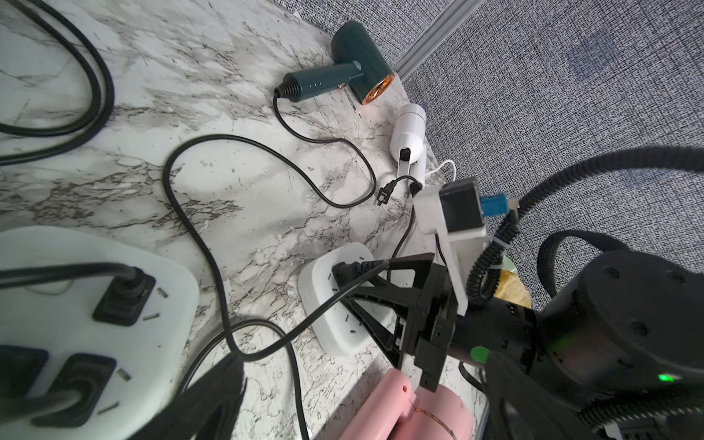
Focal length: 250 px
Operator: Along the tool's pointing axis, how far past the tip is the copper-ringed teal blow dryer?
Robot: Roughly 42.1 centimetres
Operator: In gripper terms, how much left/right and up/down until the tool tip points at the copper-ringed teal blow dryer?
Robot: 0.3 centimetres to the right, 12.1 centimetres up
